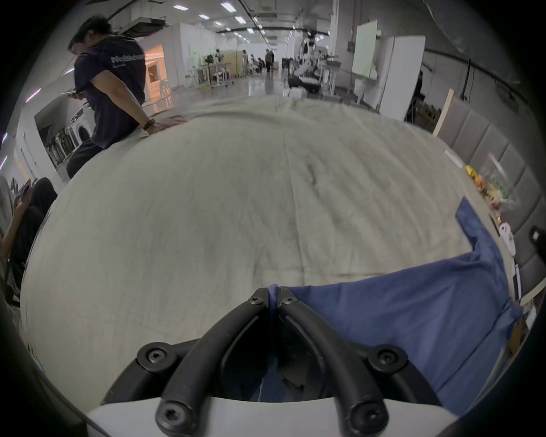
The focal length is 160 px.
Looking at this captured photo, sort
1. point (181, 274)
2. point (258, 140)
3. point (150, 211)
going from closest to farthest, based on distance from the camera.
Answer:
point (181, 274) → point (150, 211) → point (258, 140)

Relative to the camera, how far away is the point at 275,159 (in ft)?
0.935

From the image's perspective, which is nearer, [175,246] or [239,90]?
[175,246]

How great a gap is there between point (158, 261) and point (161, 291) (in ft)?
0.128

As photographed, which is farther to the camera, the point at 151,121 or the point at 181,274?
the point at 151,121

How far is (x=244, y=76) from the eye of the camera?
4.335 m

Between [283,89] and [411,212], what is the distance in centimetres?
415.4

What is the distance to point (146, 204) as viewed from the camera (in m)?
0.218

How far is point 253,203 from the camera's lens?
21.9 centimetres

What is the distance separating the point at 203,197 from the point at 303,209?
0.145 m

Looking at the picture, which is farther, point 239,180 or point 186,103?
point 186,103

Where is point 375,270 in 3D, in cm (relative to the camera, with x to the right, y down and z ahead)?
(12.2, 6.2, 16.3)

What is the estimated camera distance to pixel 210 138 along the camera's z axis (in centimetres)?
34.8

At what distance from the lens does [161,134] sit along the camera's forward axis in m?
0.413

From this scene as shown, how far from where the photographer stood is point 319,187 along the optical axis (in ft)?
0.792

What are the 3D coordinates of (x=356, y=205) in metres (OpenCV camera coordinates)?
(0.124, -0.020, 0.223)

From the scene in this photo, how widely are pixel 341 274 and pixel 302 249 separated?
2.06 inches

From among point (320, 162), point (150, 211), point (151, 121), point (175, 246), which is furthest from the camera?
point (151, 121)

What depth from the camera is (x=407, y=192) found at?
0.252m

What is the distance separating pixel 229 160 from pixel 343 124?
1.291 feet

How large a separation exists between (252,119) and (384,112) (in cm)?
319.4

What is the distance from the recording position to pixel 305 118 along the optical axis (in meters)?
0.432

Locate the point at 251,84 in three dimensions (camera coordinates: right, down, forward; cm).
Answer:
(-58.3, -370.6, 347.9)
